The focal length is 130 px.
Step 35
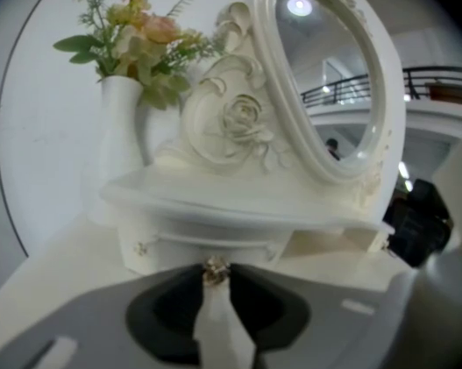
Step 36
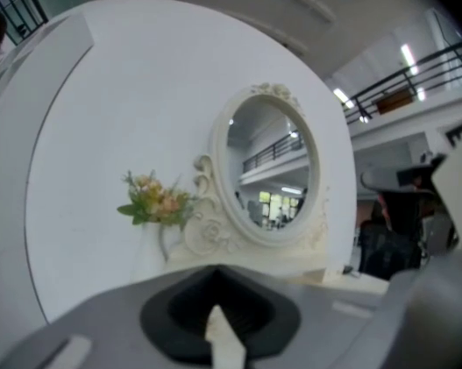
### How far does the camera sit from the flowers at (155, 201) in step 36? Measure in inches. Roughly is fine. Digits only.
10

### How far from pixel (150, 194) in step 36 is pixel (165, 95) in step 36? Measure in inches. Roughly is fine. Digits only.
15

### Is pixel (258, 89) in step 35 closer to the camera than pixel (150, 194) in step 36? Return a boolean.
true

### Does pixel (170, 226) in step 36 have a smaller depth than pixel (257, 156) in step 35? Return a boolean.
false

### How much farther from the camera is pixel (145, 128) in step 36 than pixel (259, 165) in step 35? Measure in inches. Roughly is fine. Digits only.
6

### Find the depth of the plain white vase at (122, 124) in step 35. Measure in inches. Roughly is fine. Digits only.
5

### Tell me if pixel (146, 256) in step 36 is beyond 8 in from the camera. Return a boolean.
true

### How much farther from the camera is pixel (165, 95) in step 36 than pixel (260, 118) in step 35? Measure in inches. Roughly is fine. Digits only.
8

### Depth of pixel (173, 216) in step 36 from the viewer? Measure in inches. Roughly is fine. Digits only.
13

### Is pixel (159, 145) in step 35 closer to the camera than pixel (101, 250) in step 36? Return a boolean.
true

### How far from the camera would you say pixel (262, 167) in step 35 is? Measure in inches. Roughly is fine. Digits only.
9

